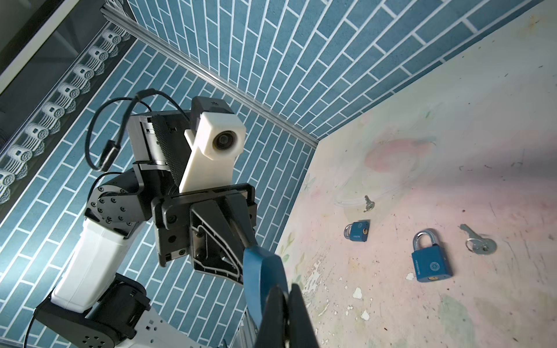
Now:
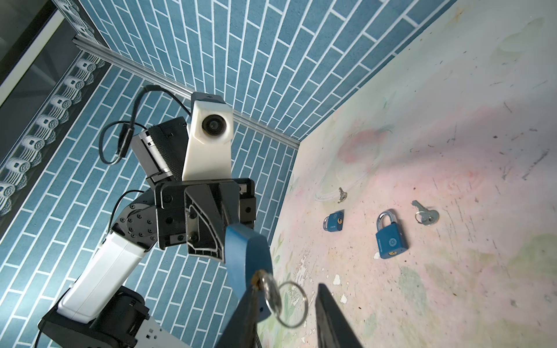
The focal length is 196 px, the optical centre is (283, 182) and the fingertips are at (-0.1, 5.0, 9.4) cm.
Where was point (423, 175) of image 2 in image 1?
[477, 198]
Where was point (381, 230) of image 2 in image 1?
[418, 250]
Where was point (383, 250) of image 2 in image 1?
[422, 273]
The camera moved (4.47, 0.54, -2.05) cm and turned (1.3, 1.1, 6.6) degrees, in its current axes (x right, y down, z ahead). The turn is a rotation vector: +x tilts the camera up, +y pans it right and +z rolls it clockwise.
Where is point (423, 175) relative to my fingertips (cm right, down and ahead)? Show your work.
Match in image 1: (477, 198)
Lens distortion: small
Without the rotation = (477, 198) rotated by (-1.3, -1.1, -6.6) degrees = (471, 180)
Disparity in x = 471 - 423 = 48 px
Pixels from centre = 471 - 283 = 188 px
Depth = (focal length * move right - pixels from centre * move ahead) / disparity = (196 * 4.47 - 188 * (-2.05)) / 48 = (876.12 - (-385.4)) / 48 = 1261.52 / 48 = 26.3 cm
Right of the camera = (x - centre x) * depth / focal length = (423 - 283) * 26.3 / 196 = 18.8 cm
Down from the camera = (y - centre y) * depth / focal length = (175 - 182) * 26.3 / 196 = -0.9 cm
From the fingertips = (right, down, depth) - fingertips = (18.8, -0.9, 26.3) - (-0.1, 5.0, 9.4) = (18.9, -5.9, 16.9) cm
If I closed now, would that point be between the fingertips? no
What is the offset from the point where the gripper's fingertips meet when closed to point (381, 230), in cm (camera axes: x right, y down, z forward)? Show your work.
Match in image 1: (418, 250)
Lens distortion: small
Without the rotation = (418, 250) rotated by (-1.3, -1.1, -6.6) degrees = (421, 238)
Disparity in x = 421 - 381 = 40 px
Pixels from centre = 421 - 283 = 138 px
Depth = (focal length * move right - pixels from centre * move ahead) / disparity = (196 * 4.47 - 138 * (-2.05)) / 40 = (876.12 - (-282.9)) / 40 = 1159.02 / 40 = 29.0 cm
Right of the camera ~ 14.4 cm
Down from the camera ~ 6.6 cm
From the fingertips = (right, down, depth) - fingertips = (14.4, 6.6, 29.0) - (-0.1, 5.0, 9.4) = (14.5, 1.6, 19.6) cm
If I closed now, would that point be between the fingertips? no
